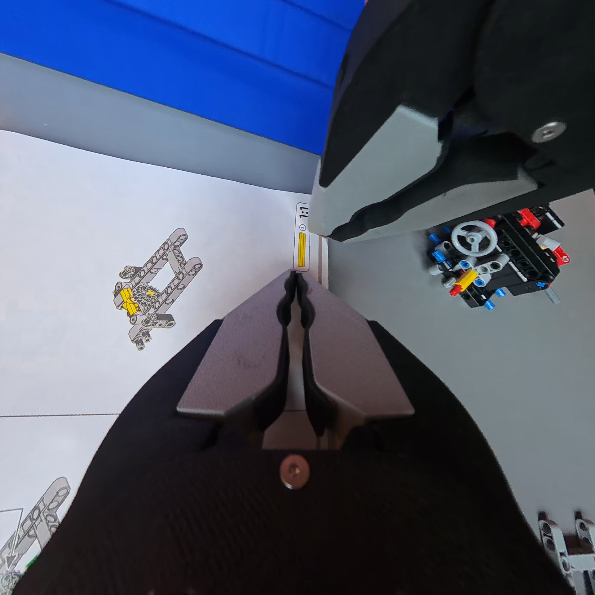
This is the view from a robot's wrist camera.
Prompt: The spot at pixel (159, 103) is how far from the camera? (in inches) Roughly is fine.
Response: around 6 in

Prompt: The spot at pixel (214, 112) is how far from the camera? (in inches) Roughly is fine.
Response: around 6 in

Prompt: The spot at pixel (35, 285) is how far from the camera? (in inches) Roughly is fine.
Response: around 5 in

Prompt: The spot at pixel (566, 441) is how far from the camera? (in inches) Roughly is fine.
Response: around 7 in

